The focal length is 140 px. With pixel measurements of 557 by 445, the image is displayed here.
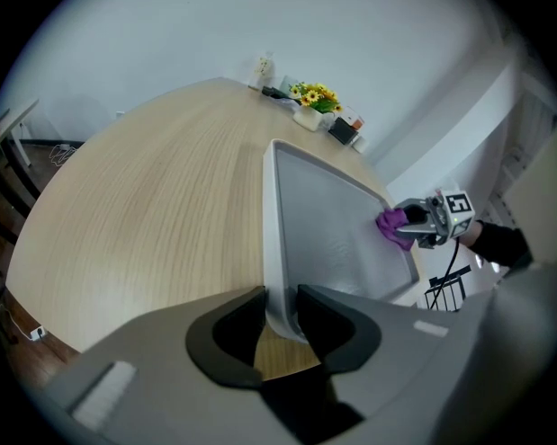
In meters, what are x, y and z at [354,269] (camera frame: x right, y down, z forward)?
(0.103, 0.063, 0.162)

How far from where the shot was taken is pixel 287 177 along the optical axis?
0.632 ft

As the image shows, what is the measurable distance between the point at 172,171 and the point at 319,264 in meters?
0.200

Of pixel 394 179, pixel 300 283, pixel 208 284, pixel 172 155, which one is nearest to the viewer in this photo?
pixel 208 284

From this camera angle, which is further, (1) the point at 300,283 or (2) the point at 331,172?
(2) the point at 331,172

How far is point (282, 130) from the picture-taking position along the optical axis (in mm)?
332

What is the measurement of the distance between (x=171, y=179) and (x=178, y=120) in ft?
0.524

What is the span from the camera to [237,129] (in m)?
0.235

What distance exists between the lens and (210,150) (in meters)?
0.173

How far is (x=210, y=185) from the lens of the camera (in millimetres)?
145

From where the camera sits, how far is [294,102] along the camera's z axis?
493mm

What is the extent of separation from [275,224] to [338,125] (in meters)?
0.764

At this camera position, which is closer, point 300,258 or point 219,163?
point 300,258

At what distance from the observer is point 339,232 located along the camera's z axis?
0.186 meters

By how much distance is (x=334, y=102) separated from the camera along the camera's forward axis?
1.201 ft

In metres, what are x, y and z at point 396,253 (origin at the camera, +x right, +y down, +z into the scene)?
(0.271, 0.073, 0.249)

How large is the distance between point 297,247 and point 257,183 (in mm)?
101

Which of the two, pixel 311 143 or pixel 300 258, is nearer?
pixel 300 258

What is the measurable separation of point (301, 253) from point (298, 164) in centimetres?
16.3

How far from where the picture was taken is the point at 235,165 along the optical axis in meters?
0.179

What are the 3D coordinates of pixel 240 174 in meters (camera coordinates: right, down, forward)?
(-0.051, -0.064, 0.174)

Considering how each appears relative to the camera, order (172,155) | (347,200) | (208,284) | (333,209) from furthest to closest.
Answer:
1. (347,200)
2. (333,209)
3. (172,155)
4. (208,284)

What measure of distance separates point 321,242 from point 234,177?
0.137m
